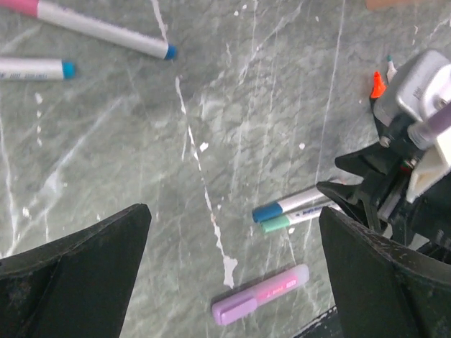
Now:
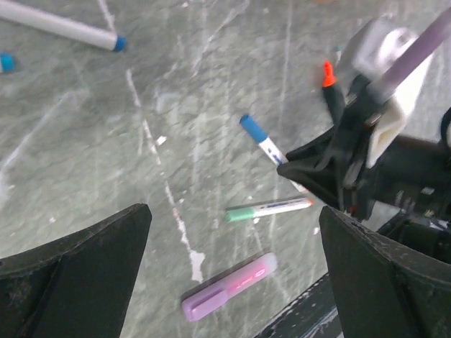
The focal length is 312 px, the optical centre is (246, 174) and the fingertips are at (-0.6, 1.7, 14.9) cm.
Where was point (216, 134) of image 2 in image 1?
[258, 143]
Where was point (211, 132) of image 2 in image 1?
[252, 141]
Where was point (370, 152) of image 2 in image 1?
[409, 189]
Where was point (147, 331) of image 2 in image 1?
[177, 329]
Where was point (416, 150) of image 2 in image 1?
out of view
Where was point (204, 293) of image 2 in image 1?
[234, 299]
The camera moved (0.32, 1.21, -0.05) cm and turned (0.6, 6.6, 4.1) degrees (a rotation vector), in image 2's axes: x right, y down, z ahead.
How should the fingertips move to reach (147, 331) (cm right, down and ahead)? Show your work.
Same point in image 1: (177, 329)
Lens distortion: small
With the camera's turn undone = (177, 329) rotated by (-0.6, -6.6, -4.1) degrees = (150, 344)
Disparity in y = 344 - 331 = 13 px
Pixels from centre = 344 - 174 = 170 px
Depth = (focal length * move down - pixels from centre * move ahead) / disparity = (312 * 1.21 - 170 * (-0.05)) / 13 = (377.52 - (-8.5)) / 13 = 386.02 / 13 = 29.7 cm
Right of the camera ≈ -9.6 cm
Down from the camera ≈ 15.1 cm
Offset = (right, down, depth) - fingertips = (-9.6, 15.1, 29.7) - (-0.6, 1.7, 14.9) = (-9.0, 13.4, 14.8) cm
Between the fingers? no
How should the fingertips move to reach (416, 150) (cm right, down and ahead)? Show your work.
Same point in image 1: out of view, so can't triangulate
Estimated depth ≈ 22.0 cm
Right of the camera = (x - centre x) * depth / focal length = (416 - 246) * 22.0 / 312 = 12.0 cm
Down from the camera = (y - centre y) * depth / focal length = (150 - 174) * 22.0 / 312 = -1.7 cm
Offset = (right, down, depth) - fingertips = (12.0, -1.7, 22.0) - (-0.6, 1.7, 14.9) = (12.6, -3.4, 7.1) cm
Between the fingers? no
